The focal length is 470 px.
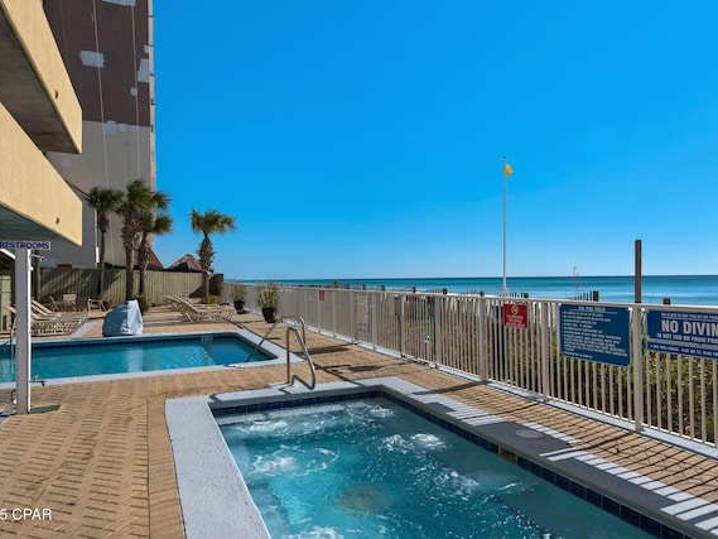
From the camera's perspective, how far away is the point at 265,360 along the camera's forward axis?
330 inches

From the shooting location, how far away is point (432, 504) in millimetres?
3468

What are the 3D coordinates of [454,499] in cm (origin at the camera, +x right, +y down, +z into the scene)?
(72, 173, 351)

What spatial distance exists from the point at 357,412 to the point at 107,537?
10.8 feet

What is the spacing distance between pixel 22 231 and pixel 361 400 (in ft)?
16.2

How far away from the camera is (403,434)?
4807mm

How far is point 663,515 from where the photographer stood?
105 inches

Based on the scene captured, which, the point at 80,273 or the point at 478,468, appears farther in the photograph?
the point at 80,273

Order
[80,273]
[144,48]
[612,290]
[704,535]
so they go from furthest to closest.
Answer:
1. [612,290]
2. [144,48]
3. [80,273]
4. [704,535]

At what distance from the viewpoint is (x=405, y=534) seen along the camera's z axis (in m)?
3.11

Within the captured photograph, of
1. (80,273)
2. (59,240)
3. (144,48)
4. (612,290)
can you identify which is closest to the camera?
(59,240)

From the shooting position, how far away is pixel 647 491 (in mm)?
2889

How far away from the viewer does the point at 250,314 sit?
17.3 m

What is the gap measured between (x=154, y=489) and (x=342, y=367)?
425 cm

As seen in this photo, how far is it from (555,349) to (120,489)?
178 inches

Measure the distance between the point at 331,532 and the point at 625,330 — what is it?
2.97m

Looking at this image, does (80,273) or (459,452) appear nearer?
(459,452)

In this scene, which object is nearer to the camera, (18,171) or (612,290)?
(18,171)

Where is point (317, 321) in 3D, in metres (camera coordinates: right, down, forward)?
(-1.03, 1.29, 11.67)

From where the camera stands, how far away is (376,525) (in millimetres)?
3219

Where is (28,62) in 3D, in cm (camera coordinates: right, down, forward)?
(-393, -246, 563)

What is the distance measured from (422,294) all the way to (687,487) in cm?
454

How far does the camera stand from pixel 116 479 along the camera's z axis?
129 inches
